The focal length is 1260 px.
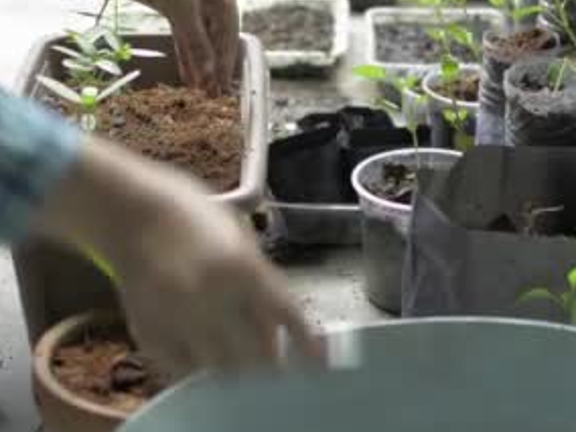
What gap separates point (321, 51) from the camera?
2.20 meters

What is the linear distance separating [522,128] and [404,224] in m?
0.18

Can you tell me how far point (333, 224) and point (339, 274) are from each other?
0.23 ft

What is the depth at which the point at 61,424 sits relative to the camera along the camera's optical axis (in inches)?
47.1

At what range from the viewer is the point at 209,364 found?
71cm

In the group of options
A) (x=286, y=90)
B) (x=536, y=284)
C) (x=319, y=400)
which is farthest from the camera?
(x=286, y=90)

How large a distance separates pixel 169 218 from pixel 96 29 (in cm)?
81

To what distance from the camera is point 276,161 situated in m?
1.62

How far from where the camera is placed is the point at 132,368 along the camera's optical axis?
124 cm

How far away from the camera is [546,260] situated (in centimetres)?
117

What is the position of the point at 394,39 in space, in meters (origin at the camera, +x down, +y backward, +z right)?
(-0.32, -2.25, 0.19)

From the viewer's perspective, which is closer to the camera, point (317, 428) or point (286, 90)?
point (317, 428)

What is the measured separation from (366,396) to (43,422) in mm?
473

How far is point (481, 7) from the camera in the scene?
8.15 ft

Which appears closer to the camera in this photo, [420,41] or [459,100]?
[459,100]

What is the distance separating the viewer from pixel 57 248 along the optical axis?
4.36 ft

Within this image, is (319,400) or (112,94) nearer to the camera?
(319,400)

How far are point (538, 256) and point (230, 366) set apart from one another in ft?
1.76

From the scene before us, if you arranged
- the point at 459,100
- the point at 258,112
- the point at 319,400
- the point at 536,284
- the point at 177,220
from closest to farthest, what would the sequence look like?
the point at 177,220
the point at 319,400
the point at 536,284
the point at 258,112
the point at 459,100

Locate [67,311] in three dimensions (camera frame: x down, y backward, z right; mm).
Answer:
(102, -1380, -234)

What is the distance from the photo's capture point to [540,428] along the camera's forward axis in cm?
100

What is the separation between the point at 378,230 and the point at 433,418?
509 millimetres

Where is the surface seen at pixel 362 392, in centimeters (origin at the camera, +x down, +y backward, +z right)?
(14, -99, 6)
